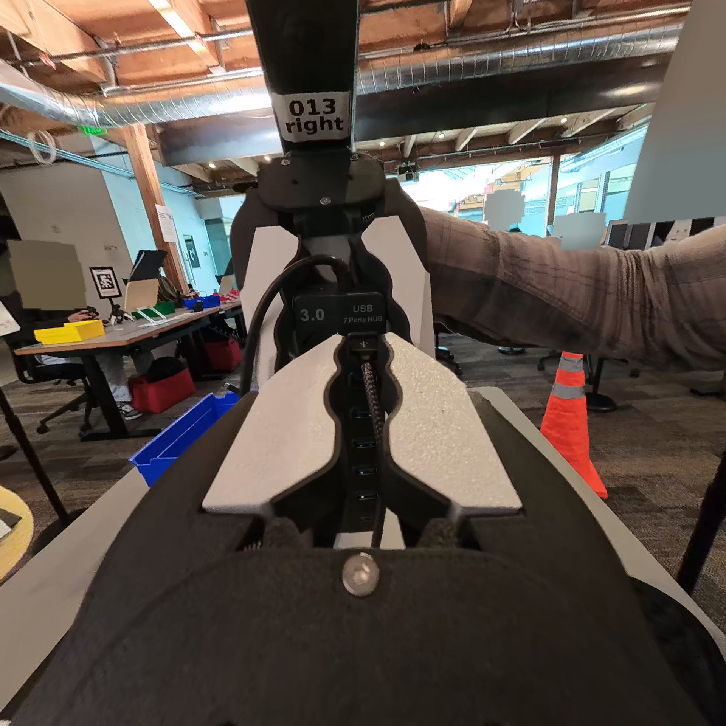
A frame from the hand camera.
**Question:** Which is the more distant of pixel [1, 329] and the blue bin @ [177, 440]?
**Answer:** Pixel [1, 329]

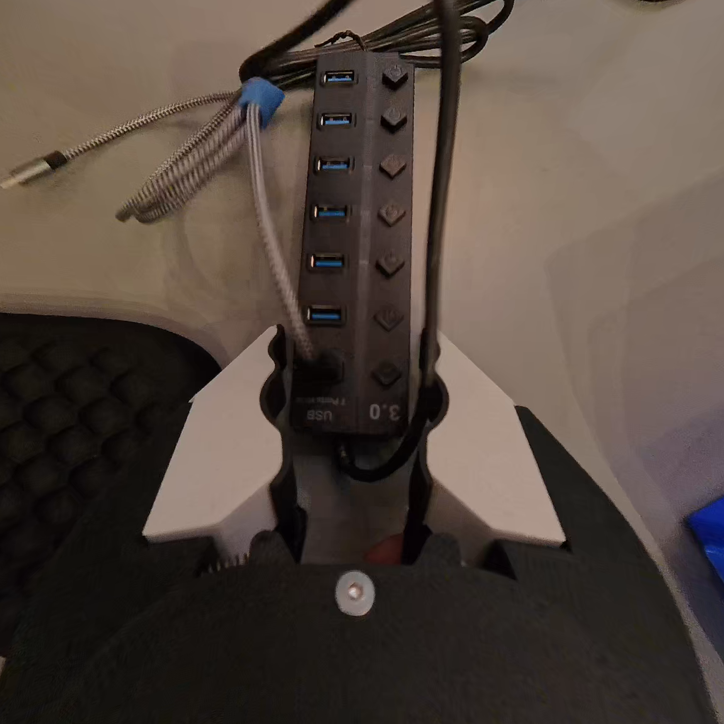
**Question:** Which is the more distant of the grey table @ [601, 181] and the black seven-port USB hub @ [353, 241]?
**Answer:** The grey table

